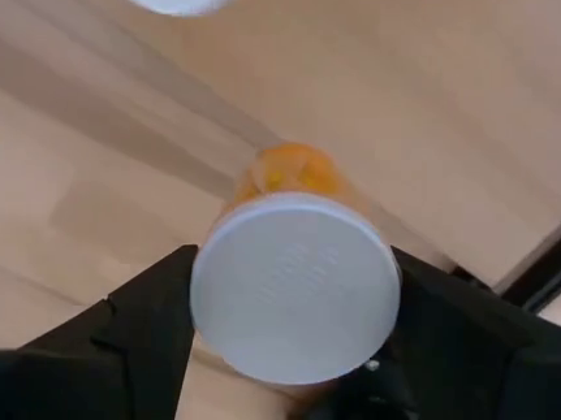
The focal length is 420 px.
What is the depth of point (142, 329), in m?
0.065
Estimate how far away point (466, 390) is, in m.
0.068
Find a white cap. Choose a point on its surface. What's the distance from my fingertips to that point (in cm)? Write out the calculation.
Where the fingertips would meet: pixel (293, 260), depth ≈ 10.9 cm
White cap: pixel (294, 285), depth ≈ 8.9 cm
Forward = object depth - fingertip depth = 8.9 - 10.9 = -2.0 cm
Right of the fingertips ≈ -0.2 cm
Down from the fingertips ≈ 0.2 cm
Distance = √(forward² + right² + down²) = √((-2.0)² + (-0.2)² + 0.2²) = 2.0 cm
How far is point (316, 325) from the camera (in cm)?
9.1
